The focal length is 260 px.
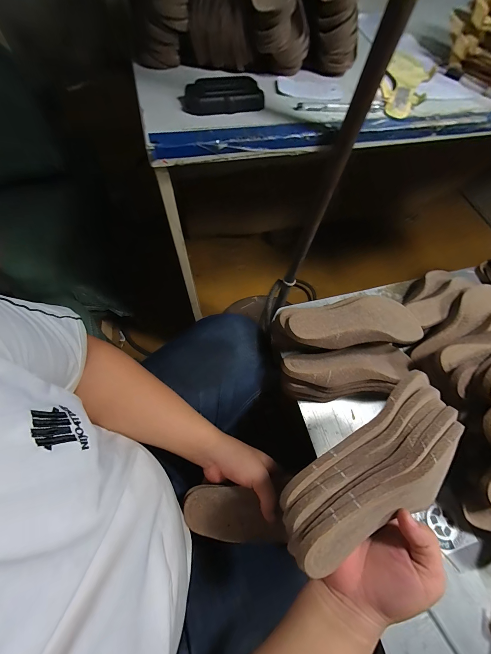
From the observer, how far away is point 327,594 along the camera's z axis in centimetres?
27.4

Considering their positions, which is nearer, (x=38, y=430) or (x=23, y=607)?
(x=23, y=607)

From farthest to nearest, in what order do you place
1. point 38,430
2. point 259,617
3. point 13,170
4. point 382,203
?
point 382,203
point 13,170
point 259,617
point 38,430

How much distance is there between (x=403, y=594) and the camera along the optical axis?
247mm

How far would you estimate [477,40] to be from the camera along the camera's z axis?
1.443ft

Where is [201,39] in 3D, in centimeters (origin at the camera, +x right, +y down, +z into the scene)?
(-6.8, -44.1, 40.5)

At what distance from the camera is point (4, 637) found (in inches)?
5.44

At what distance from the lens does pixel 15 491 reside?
17.5 centimetres

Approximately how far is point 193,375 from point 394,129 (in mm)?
492

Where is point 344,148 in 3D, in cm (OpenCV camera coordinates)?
(14.1, -25.5, 37.7)

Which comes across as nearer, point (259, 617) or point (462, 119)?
point (259, 617)

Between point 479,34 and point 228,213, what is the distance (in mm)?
799

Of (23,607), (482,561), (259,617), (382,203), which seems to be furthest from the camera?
(382,203)

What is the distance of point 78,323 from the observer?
367mm

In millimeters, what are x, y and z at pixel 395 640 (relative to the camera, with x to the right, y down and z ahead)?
(211, 443, 373)

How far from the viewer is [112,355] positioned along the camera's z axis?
1.295 feet

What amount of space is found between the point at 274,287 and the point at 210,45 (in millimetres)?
454

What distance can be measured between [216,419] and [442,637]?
433mm

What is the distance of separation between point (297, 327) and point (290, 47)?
1.384 ft

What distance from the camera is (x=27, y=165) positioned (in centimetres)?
79.0

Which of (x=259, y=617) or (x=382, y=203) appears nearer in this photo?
(x=259, y=617)

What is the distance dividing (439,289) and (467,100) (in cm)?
32.4

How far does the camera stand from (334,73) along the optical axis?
1.475 ft
